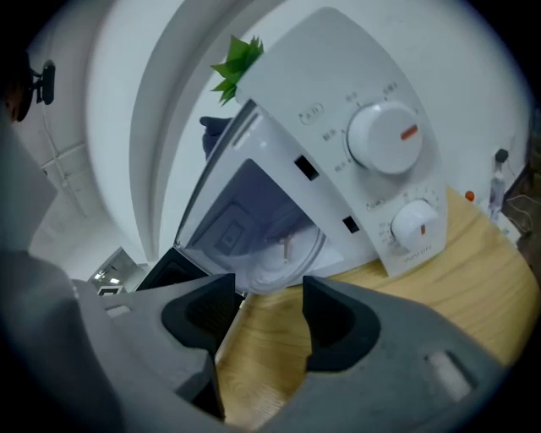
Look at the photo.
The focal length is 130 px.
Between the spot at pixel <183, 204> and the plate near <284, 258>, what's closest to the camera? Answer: The plate near <284, 258>
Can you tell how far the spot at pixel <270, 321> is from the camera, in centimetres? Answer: 21.5 centimetres
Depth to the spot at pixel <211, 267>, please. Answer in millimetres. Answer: 298 millimetres
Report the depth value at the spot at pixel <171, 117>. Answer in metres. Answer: 0.390 metres
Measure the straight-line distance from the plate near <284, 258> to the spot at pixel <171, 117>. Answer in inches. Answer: 27.5 inches
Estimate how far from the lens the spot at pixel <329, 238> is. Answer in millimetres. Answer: 141 millimetres
